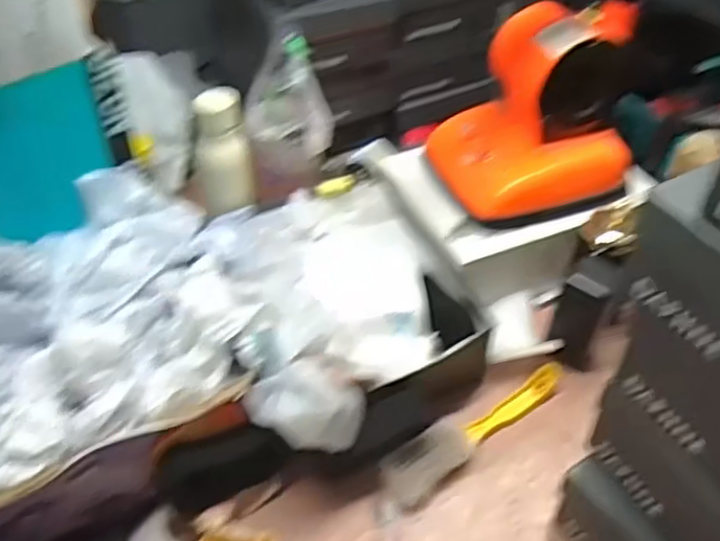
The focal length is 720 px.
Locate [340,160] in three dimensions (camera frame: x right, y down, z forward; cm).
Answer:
(-2.9, -16.5, 107.4)

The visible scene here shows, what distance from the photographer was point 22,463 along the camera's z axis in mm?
602

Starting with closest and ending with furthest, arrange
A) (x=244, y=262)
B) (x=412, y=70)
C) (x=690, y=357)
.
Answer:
(x=690, y=357) < (x=244, y=262) < (x=412, y=70)

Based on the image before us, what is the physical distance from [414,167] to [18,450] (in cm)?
56.2

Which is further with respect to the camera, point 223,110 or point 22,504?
point 223,110

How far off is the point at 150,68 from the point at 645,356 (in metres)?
0.733

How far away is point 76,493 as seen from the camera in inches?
24.91

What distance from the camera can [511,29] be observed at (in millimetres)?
849

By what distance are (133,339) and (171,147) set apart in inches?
15.49

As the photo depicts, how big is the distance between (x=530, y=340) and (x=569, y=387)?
8.1 centimetres

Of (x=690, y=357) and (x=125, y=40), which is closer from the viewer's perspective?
(x=690, y=357)

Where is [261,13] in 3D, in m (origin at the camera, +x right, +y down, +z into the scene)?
(-0.130, -0.338, 0.933)

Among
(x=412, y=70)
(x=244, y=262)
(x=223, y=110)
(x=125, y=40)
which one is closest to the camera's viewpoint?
(x=244, y=262)

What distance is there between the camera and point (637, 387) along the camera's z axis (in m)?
0.568

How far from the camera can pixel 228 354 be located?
68.3cm

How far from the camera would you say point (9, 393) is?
0.641m

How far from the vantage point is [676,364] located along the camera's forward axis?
1.699 feet

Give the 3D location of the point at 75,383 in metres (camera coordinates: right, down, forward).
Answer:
(-0.259, 0.103, 0.656)

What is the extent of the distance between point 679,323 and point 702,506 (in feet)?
0.502

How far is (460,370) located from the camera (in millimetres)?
795

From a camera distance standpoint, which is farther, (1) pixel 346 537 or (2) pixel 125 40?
(2) pixel 125 40

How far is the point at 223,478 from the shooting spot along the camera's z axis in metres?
0.774

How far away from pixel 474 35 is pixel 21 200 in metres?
0.642
